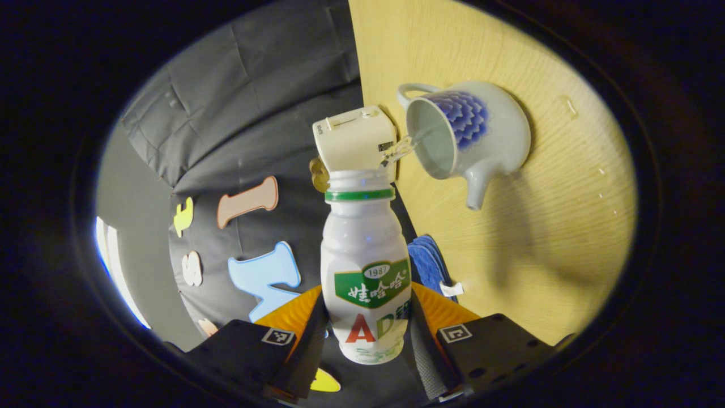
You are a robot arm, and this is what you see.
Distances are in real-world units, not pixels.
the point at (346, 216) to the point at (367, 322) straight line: 7.8 centimeters
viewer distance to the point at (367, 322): 9.3 centimeters
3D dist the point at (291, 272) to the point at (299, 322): 46.4 centimeters
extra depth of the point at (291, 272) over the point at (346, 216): 39.0 centimeters
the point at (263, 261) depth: 49.9 centimeters
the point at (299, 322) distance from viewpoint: 8.0 centimeters
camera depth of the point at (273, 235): 52.9 centimeters
